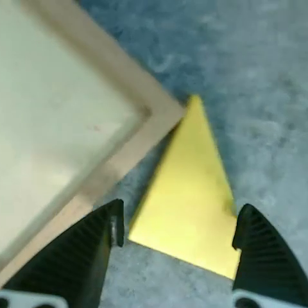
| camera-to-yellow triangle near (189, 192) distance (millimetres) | 130 |
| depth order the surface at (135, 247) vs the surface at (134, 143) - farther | surface at (135, 247) |
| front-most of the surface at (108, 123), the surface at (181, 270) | surface at (108, 123) |
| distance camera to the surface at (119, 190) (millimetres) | 134 |
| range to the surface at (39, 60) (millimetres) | 112 |
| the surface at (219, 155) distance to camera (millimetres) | 132 |
